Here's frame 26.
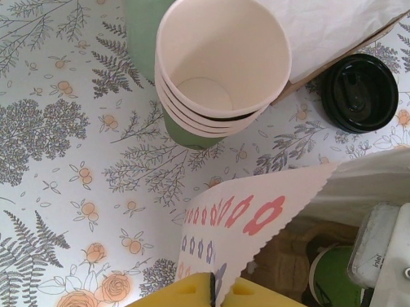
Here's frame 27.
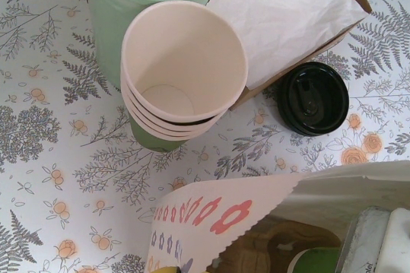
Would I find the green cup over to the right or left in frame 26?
Right.
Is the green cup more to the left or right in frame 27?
Left.
